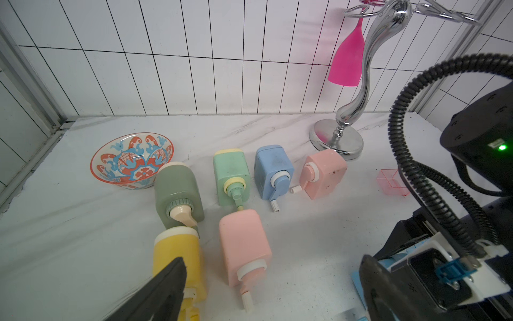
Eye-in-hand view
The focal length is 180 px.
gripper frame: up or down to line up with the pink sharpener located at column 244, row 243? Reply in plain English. For pointing at the pink sharpener located at column 244, row 243, the required vertical shift in the gripper's frame is down.
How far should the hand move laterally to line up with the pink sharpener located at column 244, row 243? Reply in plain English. The lateral shift required before the jaws line up with the pink sharpener located at column 244, row 243 is 2.4 centimeters left.
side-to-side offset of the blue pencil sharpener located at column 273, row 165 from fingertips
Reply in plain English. The left/right displacement of the blue pencil sharpener located at column 273, row 165 relative to the tool tip is 1.3 centimeters right.
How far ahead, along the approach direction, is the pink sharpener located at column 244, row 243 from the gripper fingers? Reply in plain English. The approach depth from the fingertips to the pink sharpener located at column 244, row 243 is about 8.4 centimeters.
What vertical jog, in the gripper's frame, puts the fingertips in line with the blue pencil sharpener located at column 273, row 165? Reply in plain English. The up/down offset of the blue pencil sharpener located at column 273, row 165 from the tool axis, in the end effector's frame, is 5.2 centimeters down.
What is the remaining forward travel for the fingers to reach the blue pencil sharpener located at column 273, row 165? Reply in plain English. Ignoring sideways offset, the blue pencil sharpener located at column 273, row 165 is ahead of the fingertips along the tool axis by 20.0 centimeters.
